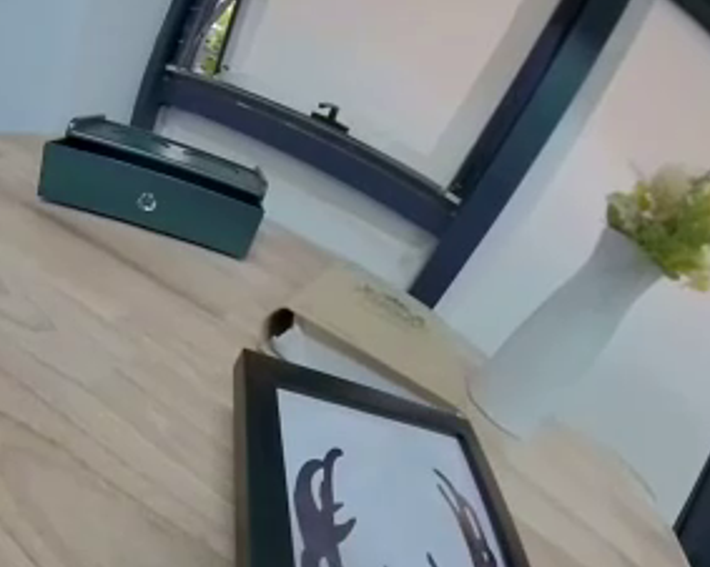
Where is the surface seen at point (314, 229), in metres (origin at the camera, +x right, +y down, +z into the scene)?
(-0.104, -0.146, 1.049)

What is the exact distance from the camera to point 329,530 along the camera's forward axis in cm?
11.5

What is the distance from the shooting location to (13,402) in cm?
12.6

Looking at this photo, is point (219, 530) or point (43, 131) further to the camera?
point (43, 131)

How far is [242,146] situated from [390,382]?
945 millimetres

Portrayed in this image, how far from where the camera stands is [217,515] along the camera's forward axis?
135 millimetres

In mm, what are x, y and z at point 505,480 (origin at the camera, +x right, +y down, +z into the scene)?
(143, 166, 306)

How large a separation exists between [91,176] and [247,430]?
0.35 meters

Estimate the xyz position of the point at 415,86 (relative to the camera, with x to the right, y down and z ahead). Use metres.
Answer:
(0.168, -0.527, 1.046)

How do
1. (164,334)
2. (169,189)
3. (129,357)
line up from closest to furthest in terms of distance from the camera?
(129,357) → (164,334) → (169,189)

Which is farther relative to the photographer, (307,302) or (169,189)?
(169,189)

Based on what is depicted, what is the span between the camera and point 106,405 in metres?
0.16

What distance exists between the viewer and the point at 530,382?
391mm

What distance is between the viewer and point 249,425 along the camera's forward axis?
129mm

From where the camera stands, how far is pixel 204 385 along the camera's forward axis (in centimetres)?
21.0

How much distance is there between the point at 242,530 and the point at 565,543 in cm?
32.3

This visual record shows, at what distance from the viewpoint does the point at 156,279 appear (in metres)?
0.30

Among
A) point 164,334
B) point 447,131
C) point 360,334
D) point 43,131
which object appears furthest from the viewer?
point 447,131

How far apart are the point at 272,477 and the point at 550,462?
1.355ft

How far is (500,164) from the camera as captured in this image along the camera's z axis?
2.839 feet

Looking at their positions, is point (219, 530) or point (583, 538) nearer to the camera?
point (219, 530)

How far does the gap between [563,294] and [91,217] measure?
19.44 inches

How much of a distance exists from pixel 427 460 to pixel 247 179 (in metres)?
0.41
